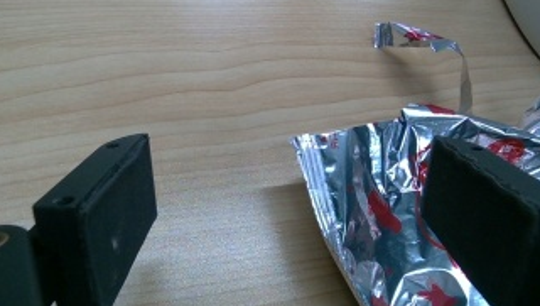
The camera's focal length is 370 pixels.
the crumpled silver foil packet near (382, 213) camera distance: 0.15m
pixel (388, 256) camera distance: 0.14m
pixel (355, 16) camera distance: 0.24m
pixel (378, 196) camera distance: 0.15m
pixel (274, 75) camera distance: 0.19m
